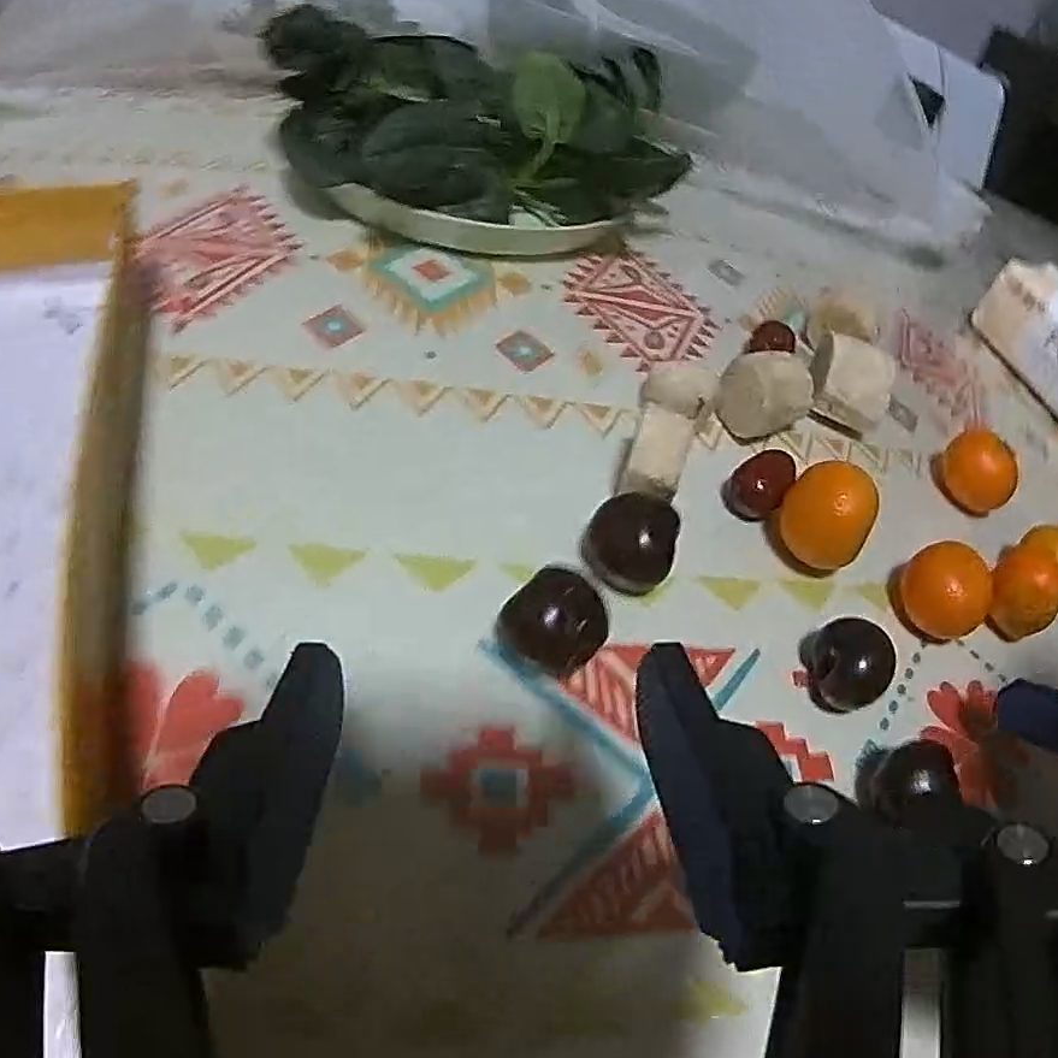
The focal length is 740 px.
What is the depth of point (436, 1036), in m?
0.120
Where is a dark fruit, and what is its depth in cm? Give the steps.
Position in the image: (554, 621)
Edges: (519, 659), (592, 586)
Span in pixels = √((592 - 519)² + (659 - 586)²) = 103 px
True span ≈ 2.5 cm
Depth = focal length × true span / span in pixels = 740 × 2.5 / 103 = 18.0 cm
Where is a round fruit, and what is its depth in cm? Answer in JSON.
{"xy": [828, 513], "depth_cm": 20.7}
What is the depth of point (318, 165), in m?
0.281
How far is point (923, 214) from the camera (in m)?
0.408
